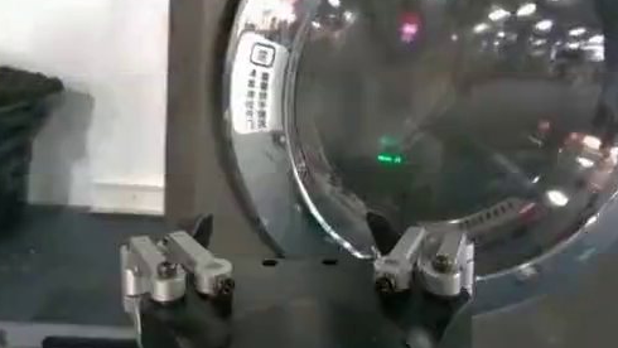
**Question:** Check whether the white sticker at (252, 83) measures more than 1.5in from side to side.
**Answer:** yes

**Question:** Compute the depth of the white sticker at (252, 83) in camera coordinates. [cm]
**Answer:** 43.7

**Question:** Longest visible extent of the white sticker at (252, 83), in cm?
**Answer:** 10.2

